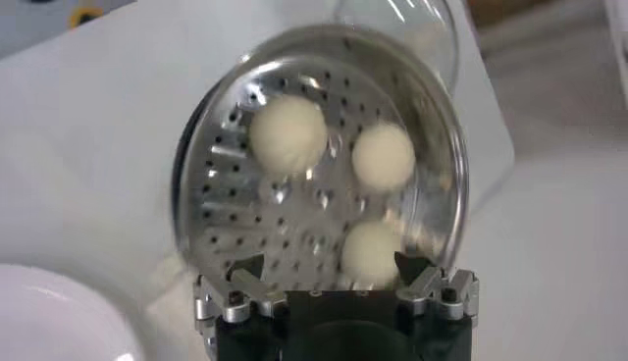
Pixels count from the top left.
How far would I have to move to get from point (597, 102) to point (424, 173) in a straight line, in cm? No need to be exact. Don't use digits.
seventy-two centimetres

is point (424, 173) more distant from the lens than point (273, 191)
yes

Which is the closer of the two, point (6, 209) or point (261, 149)?
point (261, 149)

does point (307, 181) exceed 18 centimetres in distance from the camera
yes

How much farther from the camera is point (597, 102) than point (26, 60), in cm? No need to be exact. Don't use digits.
forty-five centimetres

Measure point (261, 149) to point (6, 209), straight line. (Unit: cm) No need to be exact. Don't use digits.
twenty-nine centimetres

